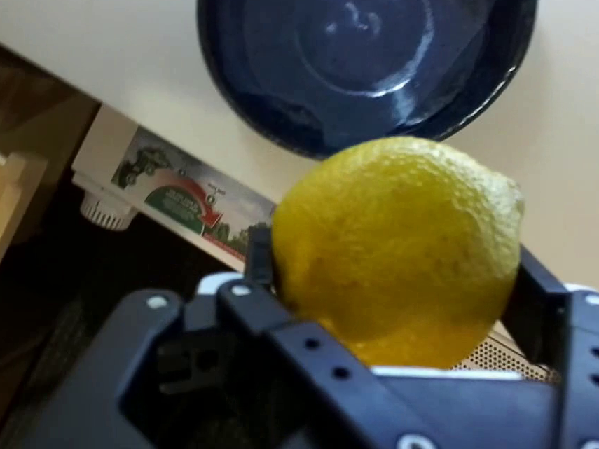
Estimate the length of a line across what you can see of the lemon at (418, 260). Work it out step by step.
Real size ≈ 6.4 cm
Edges: (290, 189), (504, 308)
Size in pixels = sqrt((504 - 290)^2 + (308 - 189)^2) = 245 px
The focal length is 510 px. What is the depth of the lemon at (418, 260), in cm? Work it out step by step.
Distance from the camera = focal length * real size / size in pixels = 510 * 6.4 / 245 = 13.3 cm
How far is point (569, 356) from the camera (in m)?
0.093
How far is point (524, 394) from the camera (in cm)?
9.2
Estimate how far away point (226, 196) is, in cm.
54.2
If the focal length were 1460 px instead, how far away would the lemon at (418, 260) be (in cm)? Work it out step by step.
Distance from the camera = focal length * real size / size in pixels = 1460 * 6.4 / 245 = 38.1 cm
